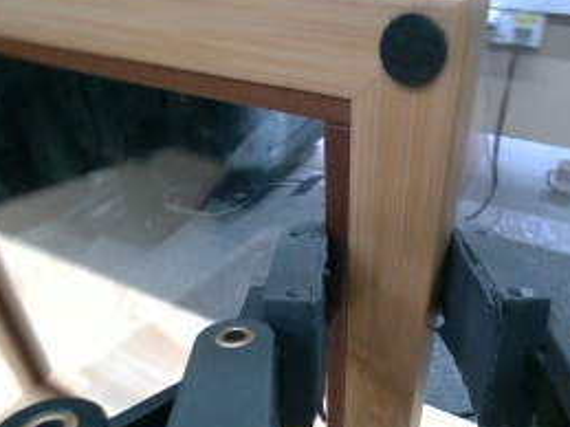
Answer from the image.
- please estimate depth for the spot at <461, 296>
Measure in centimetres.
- Depth: 8.4 cm.
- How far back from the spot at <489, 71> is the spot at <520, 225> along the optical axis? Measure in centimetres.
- About 25.3 cm.
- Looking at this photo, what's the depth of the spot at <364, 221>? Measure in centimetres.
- It's about 8.8 cm away.
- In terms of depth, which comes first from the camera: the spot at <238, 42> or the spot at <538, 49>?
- The spot at <238, 42> is closer.
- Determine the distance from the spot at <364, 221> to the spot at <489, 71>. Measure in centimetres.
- It comes to 136.3 cm.
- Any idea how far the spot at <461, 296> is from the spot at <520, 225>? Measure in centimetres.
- Somewhere around 162.8 cm.
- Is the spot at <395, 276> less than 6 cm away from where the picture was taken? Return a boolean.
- false
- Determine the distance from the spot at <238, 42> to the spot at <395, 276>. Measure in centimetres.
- Looks like 5.1 cm.
